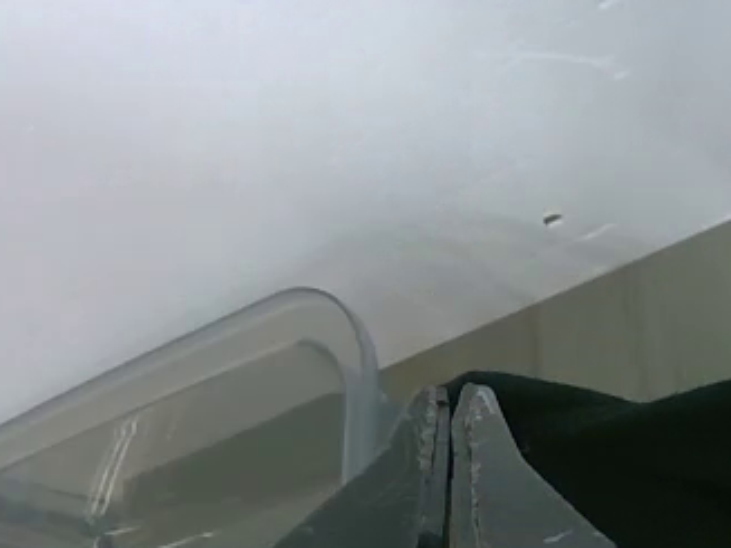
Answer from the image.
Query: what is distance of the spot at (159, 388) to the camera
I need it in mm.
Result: I'd say 311 mm.
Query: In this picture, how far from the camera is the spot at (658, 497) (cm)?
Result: Roughly 24.8 cm from the viewpoint.
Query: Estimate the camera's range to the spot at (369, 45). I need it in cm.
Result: The depth is 21.5 cm.
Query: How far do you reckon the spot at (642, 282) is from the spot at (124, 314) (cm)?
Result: roughly 18.4 cm
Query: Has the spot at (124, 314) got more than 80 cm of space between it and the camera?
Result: No.
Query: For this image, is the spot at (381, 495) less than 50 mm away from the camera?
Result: No.
